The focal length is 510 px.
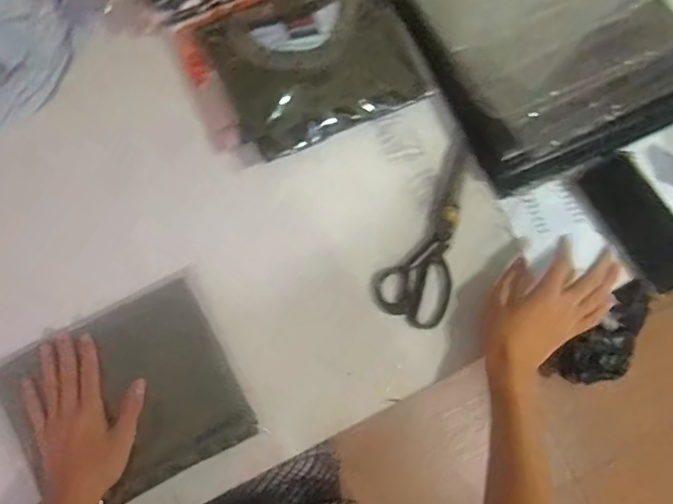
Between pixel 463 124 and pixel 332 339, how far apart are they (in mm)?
298

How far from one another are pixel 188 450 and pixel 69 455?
0.372 feet

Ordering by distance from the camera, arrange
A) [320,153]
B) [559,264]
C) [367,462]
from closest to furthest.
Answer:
[559,264]
[320,153]
[367,462]

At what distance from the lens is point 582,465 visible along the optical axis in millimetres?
1380

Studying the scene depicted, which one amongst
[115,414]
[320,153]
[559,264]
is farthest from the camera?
[320,153]

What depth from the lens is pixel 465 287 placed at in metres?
0.60

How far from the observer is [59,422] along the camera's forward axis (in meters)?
0.48

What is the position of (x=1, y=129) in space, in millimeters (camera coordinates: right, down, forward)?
(-407, -149, 605)

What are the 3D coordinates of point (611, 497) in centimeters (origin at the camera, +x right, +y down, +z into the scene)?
(71.4, 64.6, 135.9)

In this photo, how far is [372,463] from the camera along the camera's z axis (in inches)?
57.11

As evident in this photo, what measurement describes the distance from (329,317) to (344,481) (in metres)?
1.06

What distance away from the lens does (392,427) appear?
1.47 m

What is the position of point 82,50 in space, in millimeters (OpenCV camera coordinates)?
(-318, -250, 636)

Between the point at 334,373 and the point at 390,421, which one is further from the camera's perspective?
the point at 390,421

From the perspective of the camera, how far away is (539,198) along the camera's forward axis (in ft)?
2.06

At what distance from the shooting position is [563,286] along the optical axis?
1.749 ft

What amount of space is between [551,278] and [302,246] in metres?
0.26

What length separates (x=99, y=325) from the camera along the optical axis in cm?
52.7

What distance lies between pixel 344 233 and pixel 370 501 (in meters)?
1.10

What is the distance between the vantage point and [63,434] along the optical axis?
18.63 inches

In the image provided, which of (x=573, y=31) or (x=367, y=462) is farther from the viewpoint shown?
(x=367, y=462)

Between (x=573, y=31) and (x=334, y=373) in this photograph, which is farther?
(x=573, y=31)

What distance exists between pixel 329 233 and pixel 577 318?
0.27m
